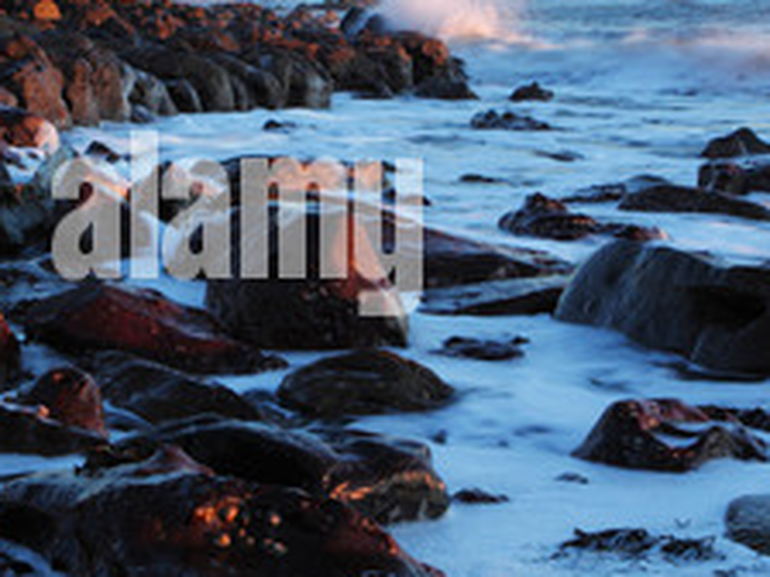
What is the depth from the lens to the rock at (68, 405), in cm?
382.0
